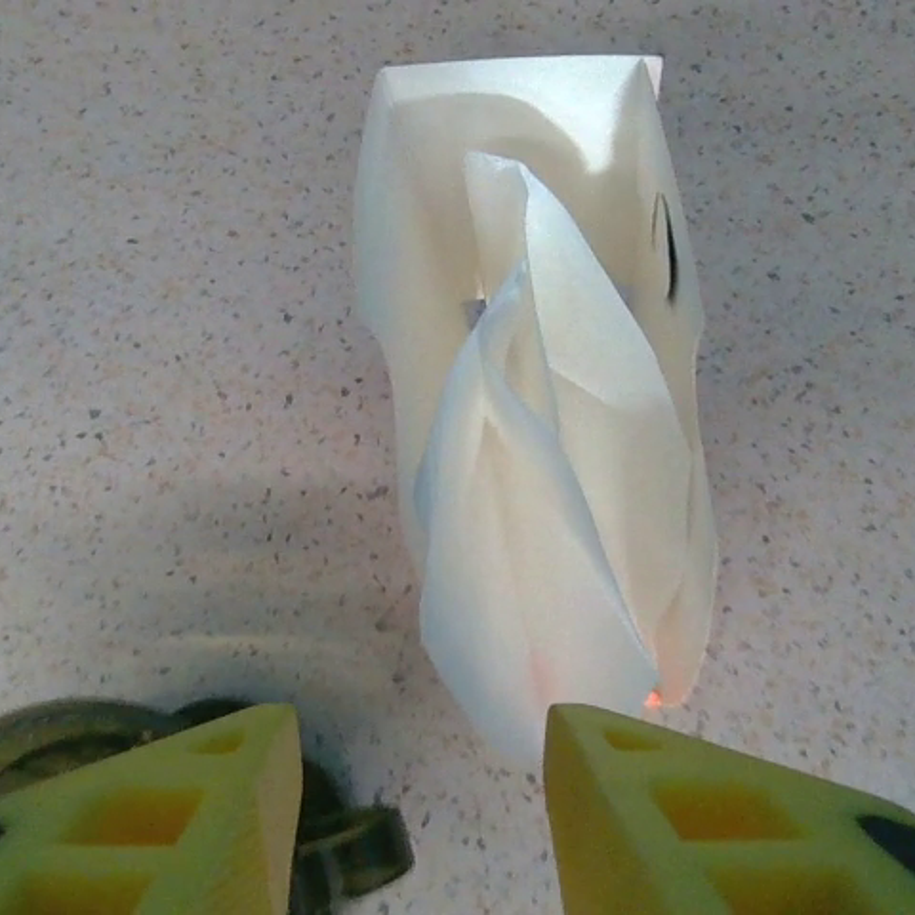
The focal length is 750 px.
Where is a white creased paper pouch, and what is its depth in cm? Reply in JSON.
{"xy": [519, 195], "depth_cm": 14.2}
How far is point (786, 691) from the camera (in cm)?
22.9
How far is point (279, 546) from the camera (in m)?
0.253
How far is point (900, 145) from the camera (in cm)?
26.9
